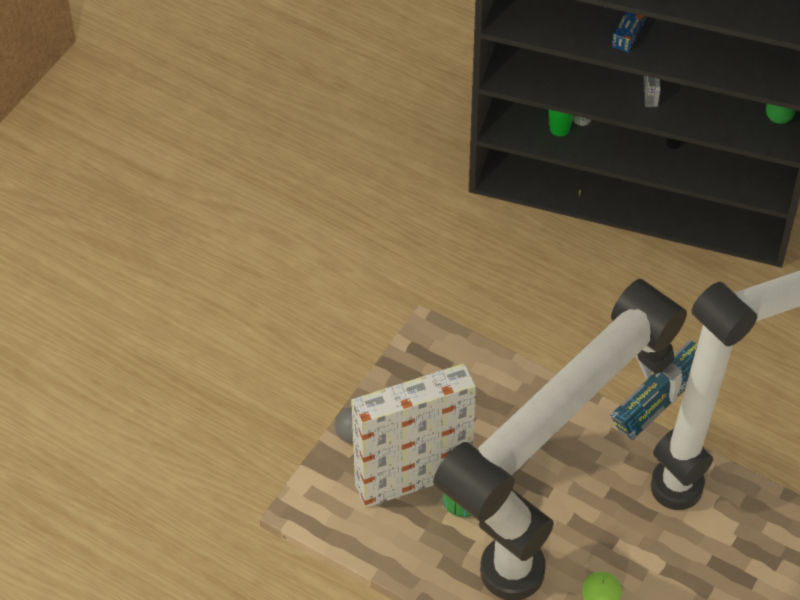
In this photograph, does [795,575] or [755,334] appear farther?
[755,334]

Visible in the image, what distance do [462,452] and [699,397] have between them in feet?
1.582

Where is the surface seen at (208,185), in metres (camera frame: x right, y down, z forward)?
(-0.472, -0.282, 5.332)

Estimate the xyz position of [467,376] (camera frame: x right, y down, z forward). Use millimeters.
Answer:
(113, 128, 3618)

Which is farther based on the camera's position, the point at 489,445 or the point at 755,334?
the point at 755,334

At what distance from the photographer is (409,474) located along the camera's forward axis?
12.342ft

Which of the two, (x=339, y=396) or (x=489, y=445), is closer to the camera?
(x=489, y=445)

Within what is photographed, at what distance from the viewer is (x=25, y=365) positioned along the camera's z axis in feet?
16.506

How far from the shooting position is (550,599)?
3696 millimetres

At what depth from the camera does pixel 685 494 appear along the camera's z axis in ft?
12.378

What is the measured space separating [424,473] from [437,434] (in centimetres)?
11.9

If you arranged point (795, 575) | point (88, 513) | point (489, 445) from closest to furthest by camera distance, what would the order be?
point (489, 445) → point (795, 575) → point (88, 513)

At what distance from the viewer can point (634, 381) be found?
499.9cm

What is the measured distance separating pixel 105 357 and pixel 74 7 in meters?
1.111

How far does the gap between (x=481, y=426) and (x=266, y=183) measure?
160.2cm

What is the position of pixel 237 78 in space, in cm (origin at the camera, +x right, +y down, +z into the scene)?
(-41.5, -56.6, 553.0)

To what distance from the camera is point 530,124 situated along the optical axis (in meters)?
5.175

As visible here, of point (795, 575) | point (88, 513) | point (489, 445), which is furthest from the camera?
point (88, 513)

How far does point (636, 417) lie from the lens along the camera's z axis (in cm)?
374.5

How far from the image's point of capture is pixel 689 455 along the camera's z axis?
12.070 feet

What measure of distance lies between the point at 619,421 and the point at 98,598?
146.5 cm

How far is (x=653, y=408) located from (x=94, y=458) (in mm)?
1605

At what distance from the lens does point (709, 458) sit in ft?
12.158
